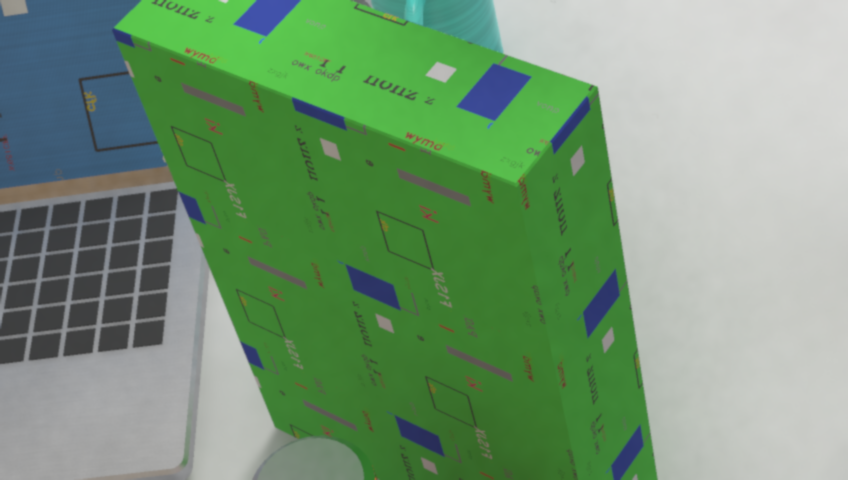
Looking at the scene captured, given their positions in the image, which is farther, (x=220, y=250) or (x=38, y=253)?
(x=38, y=253)

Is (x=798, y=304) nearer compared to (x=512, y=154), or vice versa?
(x=512, y=154)

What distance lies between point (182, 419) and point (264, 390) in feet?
0.177

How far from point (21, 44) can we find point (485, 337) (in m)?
0.411

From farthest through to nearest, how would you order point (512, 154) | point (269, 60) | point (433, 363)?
point (433, 363) → point (269, 60) → point (512, 154)

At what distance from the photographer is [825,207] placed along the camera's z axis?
0.975 m

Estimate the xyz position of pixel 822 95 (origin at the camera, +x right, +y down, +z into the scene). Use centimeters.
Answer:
(21.9, -7.9, 102.8)

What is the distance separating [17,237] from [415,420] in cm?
31.9

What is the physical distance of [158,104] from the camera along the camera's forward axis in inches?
30.08

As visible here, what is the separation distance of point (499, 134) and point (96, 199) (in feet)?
1.467

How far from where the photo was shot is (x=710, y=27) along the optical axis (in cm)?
107.9

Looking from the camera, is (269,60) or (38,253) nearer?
(269,60)

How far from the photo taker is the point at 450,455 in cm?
84.2

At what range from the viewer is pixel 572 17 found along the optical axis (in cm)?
110.5

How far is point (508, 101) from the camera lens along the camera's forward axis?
0.674 metres

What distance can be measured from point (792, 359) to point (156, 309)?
1.093ft

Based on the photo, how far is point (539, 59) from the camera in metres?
1.087

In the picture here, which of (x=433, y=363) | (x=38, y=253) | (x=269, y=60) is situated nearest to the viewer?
(x=269, y=60)

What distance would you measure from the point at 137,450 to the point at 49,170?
202 mm

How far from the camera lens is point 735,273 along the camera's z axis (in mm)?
957

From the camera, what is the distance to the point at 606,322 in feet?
2.464

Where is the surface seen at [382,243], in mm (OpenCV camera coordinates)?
(-16, 1, 735)

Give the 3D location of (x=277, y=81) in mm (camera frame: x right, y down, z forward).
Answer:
(-55, -60, 703)
